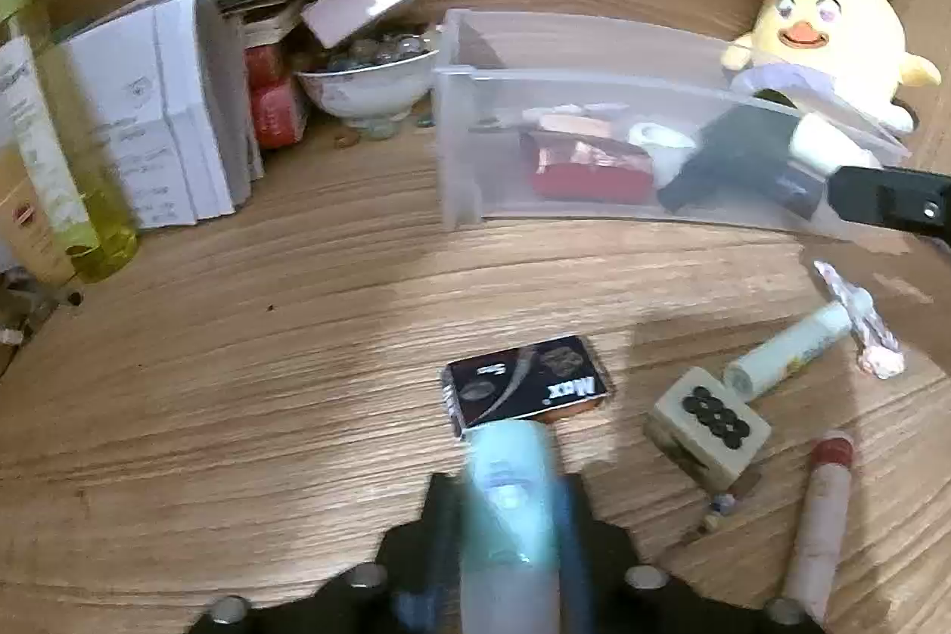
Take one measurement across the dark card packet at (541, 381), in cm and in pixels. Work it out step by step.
Actual size ≈ 5.2 cm
Endpoints: (445, 403), (603, 368)
Size in the image = √((603 - 445)² + (403 - 368)²) = 162 px
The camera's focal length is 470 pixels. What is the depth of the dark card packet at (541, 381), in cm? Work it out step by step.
Distance from the camera = focal length × actual size / size in the image = 470 × 5.2 / 162 = 15.1 cm
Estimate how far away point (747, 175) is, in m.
0.191
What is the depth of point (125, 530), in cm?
11.3
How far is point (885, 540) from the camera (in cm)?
11.7
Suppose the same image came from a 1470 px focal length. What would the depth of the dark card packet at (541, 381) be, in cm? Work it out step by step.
Distance from the camera = focal length × actual size / size in the image = 1470 × 5.2 / 162 = 47.2 cm
